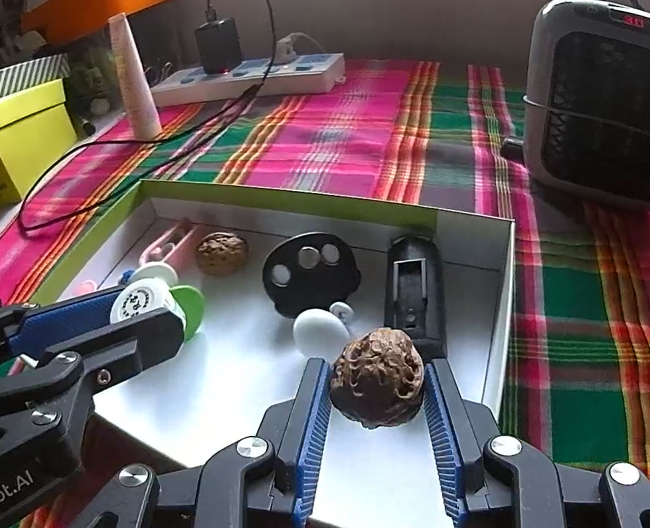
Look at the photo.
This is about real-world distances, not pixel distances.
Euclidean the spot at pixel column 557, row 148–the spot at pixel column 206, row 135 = 12.4 in
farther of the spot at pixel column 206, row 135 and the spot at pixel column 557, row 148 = the spot at pixel column 206, row 135
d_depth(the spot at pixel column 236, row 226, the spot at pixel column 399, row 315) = 3.3 in
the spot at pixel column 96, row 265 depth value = 9.0 in
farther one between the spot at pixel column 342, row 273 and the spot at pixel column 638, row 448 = the spot at pixel column 342, row 273
